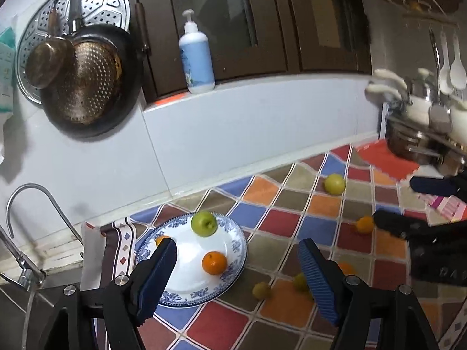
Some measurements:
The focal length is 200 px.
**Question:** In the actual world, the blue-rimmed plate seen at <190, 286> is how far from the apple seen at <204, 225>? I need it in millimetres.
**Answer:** 116 mm

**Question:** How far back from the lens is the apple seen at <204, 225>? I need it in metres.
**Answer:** 0.359 m

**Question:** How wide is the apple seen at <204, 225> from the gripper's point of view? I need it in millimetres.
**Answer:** 48 mm

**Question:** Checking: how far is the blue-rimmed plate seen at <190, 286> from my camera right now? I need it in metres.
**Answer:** 0.290 m

